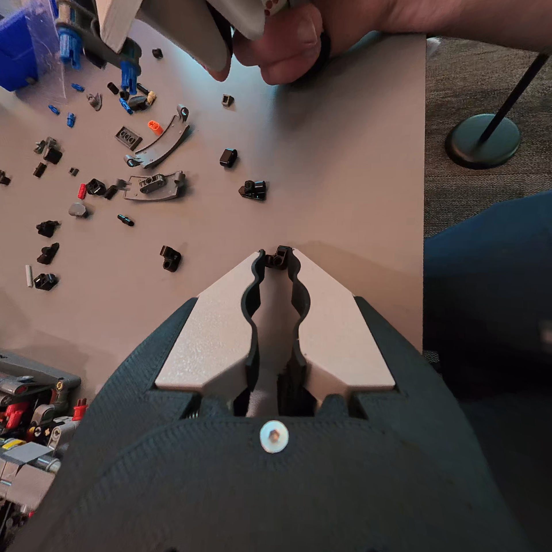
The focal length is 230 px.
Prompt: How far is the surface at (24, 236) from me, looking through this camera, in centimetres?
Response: The depth is 23.7 cm.

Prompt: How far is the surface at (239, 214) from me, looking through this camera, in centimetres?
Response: 17.5 cm or so.

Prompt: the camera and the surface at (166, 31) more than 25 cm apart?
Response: no

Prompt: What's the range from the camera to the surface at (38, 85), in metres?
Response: Roughly 0.306 m from the viewpoint.

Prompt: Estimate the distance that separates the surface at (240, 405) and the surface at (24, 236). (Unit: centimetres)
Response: approx 28.2 cm

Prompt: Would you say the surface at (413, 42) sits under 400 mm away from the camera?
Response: yes

